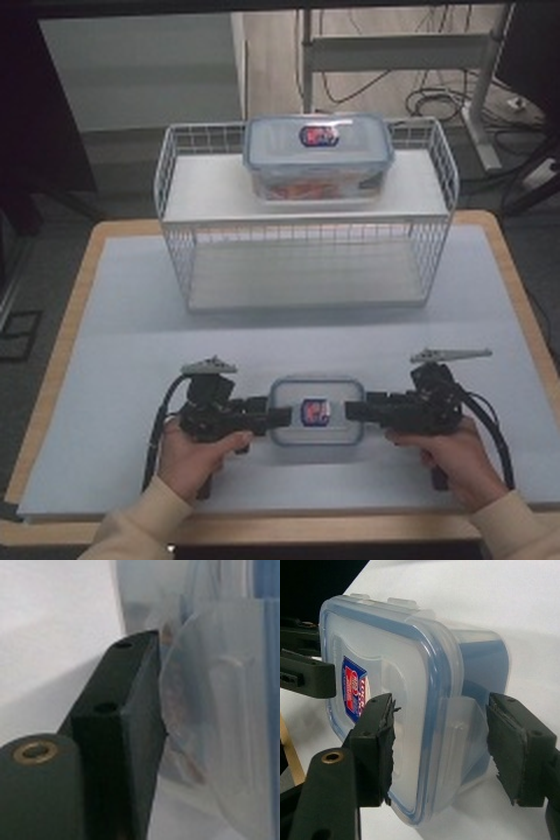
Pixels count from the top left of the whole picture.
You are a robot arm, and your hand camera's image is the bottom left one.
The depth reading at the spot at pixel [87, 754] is 8.5 centimetres.
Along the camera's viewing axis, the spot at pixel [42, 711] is 14.1 centimetres out.
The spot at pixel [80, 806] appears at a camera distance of 6.7 centimetres.
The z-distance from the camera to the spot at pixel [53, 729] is 14.0 centimetres.
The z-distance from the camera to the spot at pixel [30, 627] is 15.0 centimetres.
